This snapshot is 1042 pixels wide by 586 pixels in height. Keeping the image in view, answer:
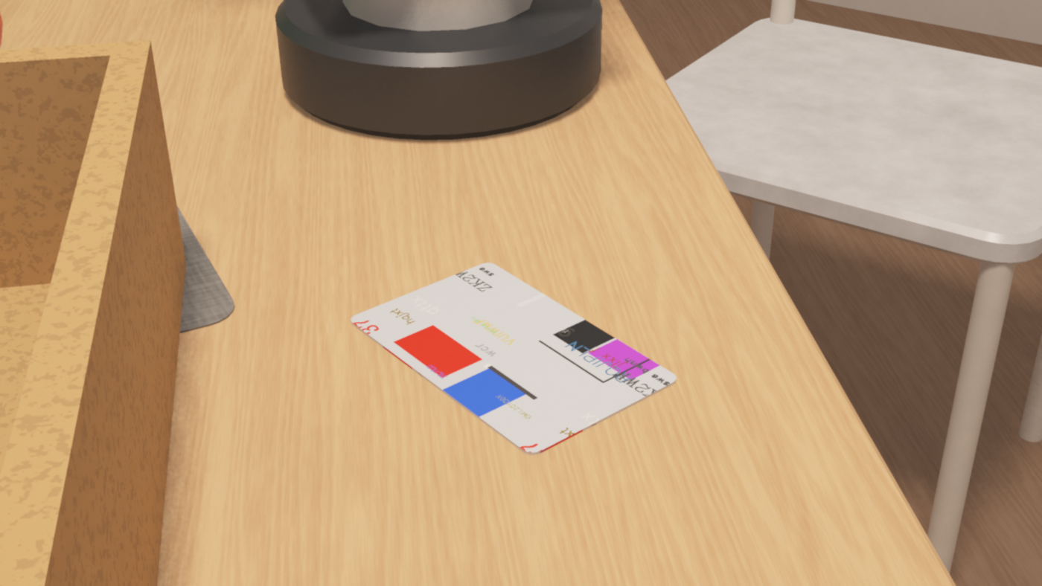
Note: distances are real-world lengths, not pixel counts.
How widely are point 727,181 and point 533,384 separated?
35.81 inches

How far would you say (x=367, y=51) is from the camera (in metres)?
0.491

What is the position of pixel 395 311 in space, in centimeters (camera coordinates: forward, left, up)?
(39.8, 3.8, -0.5)

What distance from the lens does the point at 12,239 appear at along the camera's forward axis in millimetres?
398

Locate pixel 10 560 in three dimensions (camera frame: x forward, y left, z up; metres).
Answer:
(0.196, 0.076, -0.040)

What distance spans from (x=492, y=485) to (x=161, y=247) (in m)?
0.116

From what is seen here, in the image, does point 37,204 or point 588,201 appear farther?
point 588,201

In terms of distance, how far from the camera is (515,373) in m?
0.369

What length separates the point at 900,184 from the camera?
1204 mm

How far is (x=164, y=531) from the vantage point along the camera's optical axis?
31.5 centimetres

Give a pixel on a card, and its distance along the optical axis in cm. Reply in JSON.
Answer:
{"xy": [513, 356], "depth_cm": 37.6}

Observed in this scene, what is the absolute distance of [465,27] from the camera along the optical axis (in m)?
0.509

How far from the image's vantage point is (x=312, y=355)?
37.9cm

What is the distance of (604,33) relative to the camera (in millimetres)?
605

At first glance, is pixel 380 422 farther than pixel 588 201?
No

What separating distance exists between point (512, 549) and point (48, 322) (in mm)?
118

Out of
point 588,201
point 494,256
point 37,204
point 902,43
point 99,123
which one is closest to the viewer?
point 99,123

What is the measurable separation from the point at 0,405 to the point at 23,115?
0.280 ft
